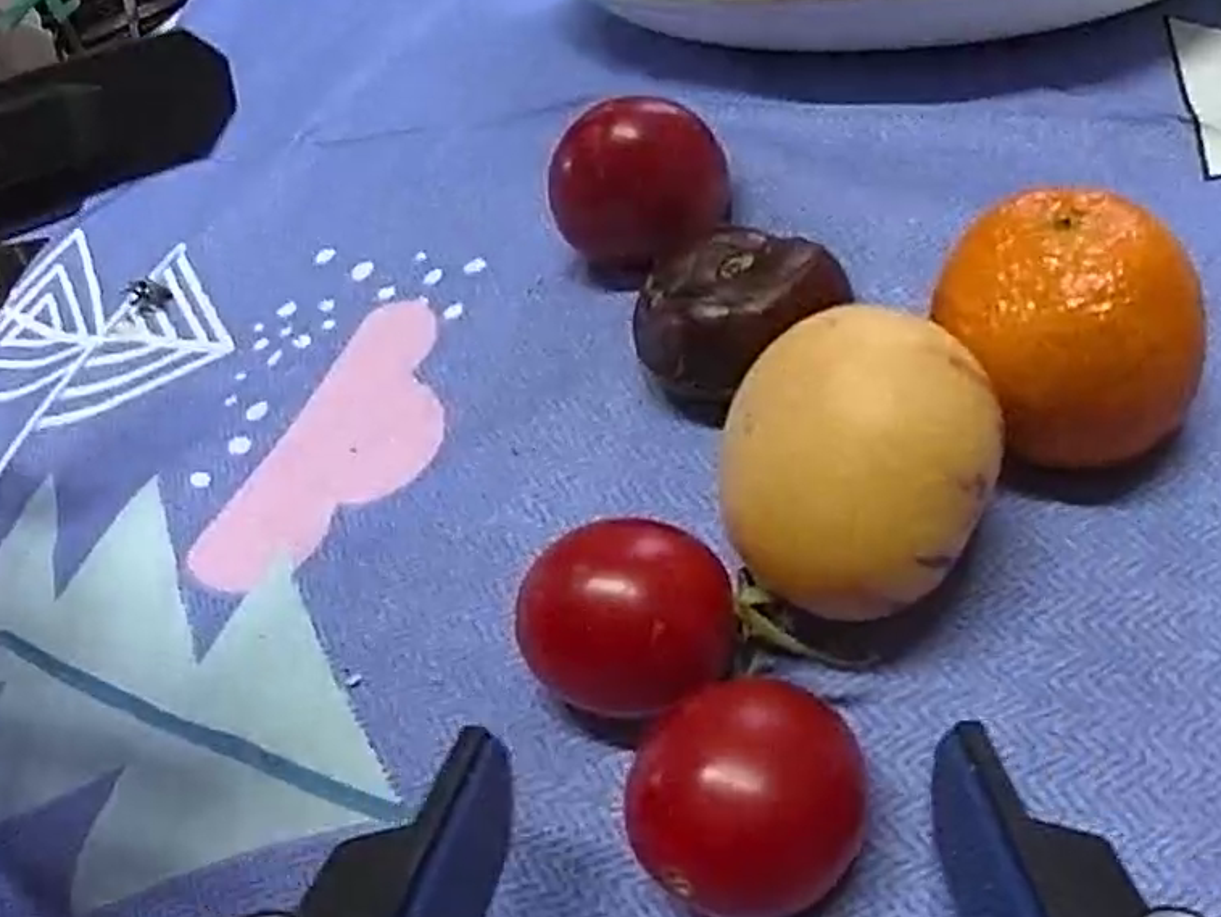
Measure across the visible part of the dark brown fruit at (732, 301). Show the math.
Physical size ≈ 4.0 cm
Endpoints: (649, 378), (802, 239)
Size in pixels = √((802 - 649)² + (378 - 239)²) = 207 px
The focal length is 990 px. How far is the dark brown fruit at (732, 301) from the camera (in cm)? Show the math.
Depth = focal length · physical size / size in pixels = 990 · 4.0 / 207 = 19.1 cm
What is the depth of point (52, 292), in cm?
29.5
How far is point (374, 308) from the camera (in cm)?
24.3
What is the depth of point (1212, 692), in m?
0.129
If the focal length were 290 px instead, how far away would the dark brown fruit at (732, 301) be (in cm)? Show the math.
Depth = focal length · physical size / size in pixels = 290 · 4.0 / 207 = 5.6 cm
